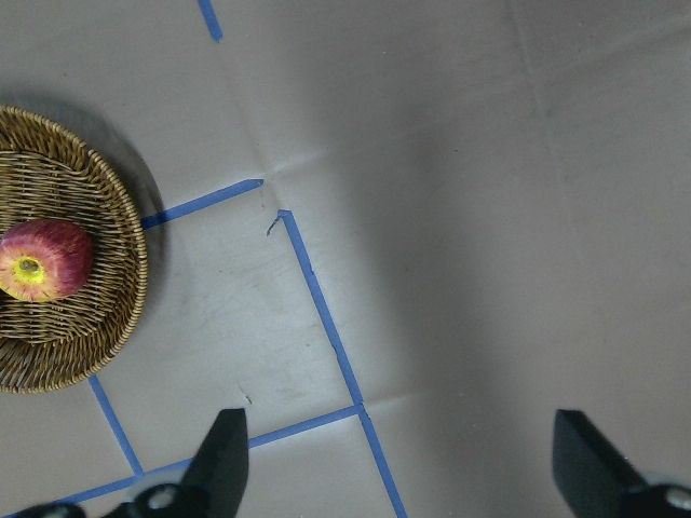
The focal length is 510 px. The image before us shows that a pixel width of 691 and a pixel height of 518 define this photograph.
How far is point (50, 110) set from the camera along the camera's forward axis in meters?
0.429

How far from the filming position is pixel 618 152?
0.432 meters

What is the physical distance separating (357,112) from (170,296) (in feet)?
0.781

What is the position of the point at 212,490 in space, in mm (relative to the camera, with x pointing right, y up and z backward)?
(-30, -48, -105)

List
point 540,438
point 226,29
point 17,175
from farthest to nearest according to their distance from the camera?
1. point 540,438
2. point 17,175
3. point 226,29

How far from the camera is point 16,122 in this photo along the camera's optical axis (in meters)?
0.407

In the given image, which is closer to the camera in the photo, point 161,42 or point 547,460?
point 161,42

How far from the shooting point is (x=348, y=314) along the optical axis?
1.529 ft

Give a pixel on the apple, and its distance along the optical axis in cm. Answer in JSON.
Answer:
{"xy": [43, 260], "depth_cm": 39.3}

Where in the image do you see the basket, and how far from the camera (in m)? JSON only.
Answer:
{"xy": [108, 325], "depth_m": 0.457}

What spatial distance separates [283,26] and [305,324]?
0.258 m

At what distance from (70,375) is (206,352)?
0.393 ft

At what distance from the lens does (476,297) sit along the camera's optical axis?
1.513ft

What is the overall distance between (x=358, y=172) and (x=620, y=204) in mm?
231

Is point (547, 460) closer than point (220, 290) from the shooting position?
No

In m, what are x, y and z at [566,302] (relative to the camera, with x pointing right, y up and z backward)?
(0.194, -0.040, -0.463)

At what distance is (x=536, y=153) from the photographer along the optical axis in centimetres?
43.2

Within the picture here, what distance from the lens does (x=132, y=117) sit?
16.90 inches

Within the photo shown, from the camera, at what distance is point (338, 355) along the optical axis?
475mm
